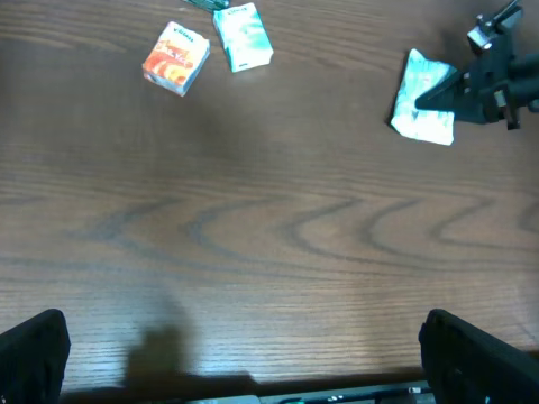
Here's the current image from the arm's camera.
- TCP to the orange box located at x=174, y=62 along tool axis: 371 millimetres.
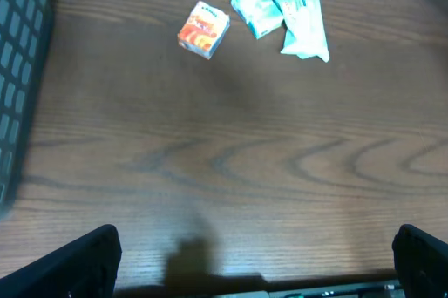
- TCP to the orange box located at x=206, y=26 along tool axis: 380 millimetres.
